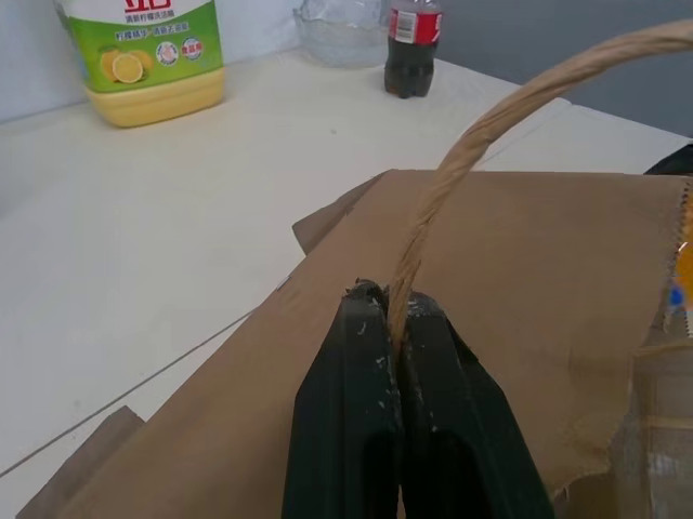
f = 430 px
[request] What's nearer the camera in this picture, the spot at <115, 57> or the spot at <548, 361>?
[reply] the spot at <548, 361>
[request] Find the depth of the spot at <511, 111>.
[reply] 6 cm
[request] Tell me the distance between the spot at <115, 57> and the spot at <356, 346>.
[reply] 45 cm
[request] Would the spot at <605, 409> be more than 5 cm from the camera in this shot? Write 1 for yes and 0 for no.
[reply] 1
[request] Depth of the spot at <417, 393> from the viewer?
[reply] 6 cm
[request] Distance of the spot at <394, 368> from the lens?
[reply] 7 cm
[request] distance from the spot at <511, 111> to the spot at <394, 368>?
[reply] 4 cm
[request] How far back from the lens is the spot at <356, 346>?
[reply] 7 cm
